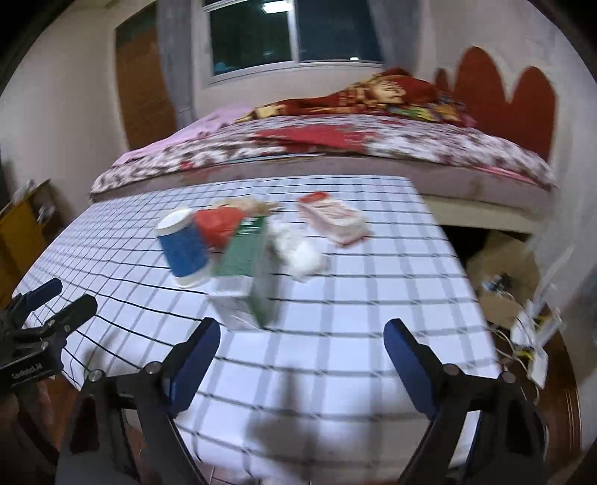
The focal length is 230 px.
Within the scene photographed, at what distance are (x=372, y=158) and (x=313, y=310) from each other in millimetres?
456

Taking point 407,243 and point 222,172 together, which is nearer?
point 407,243

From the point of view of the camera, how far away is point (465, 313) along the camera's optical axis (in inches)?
7.39

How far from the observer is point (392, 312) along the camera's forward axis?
0.207 metres

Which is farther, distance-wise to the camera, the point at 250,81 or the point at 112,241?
the point at 250,81

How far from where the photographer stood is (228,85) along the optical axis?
1.551m

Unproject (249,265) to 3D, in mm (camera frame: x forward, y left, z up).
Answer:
(204, 47, -7)

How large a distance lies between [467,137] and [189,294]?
0.815m

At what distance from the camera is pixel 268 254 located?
0.837 feet

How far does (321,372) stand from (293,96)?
2028 millimetres

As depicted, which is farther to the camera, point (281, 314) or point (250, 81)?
point (250, 81)

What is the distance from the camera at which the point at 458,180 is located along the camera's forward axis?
20.16 inches

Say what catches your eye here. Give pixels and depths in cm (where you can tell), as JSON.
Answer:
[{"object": "red wrapper", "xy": [216, 224], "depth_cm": 28.0}, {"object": "cardboard box", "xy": [500, 257]}]

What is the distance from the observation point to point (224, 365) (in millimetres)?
182

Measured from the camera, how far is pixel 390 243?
291 millimetres

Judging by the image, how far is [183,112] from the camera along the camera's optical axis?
1.589 meters

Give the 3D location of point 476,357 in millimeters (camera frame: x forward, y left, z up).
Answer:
(148, -160, -92)

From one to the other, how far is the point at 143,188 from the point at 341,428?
851mm
